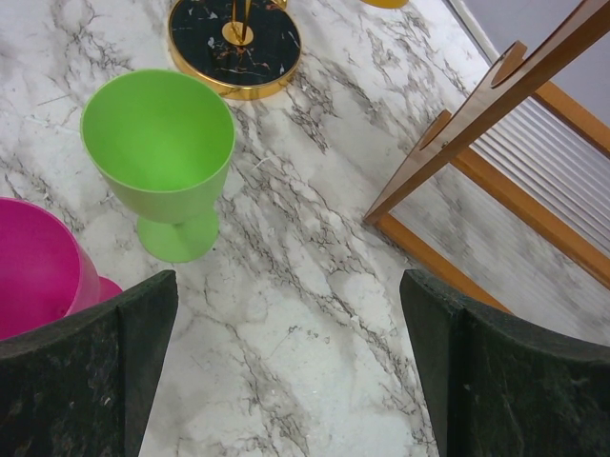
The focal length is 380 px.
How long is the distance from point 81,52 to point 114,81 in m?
0.25

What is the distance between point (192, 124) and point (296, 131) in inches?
7.56

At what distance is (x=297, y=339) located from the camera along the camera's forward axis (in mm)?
359

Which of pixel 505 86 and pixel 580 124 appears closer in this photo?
pixel 505 86

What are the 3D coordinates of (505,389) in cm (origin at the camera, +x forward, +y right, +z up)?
(7.5, 4.0, -3.2)

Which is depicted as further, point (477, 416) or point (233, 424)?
point (233, 424)

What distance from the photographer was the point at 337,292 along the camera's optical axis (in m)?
0.39

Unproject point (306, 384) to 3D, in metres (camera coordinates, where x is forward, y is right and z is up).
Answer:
(0.348, 0.000, -0.143)

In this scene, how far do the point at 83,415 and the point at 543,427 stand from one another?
0.09 metres

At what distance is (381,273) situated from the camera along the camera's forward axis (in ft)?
1.33

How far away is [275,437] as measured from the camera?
1.073 ft

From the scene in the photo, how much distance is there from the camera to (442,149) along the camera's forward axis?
0.27 meters

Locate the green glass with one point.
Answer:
(162, 151)

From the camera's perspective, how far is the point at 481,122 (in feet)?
0.77

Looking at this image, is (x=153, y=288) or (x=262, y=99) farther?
(x=262, y=99)

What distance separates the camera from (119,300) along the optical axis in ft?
0.36

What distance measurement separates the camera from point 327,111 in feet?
1.50

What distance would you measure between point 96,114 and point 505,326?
0.755ft
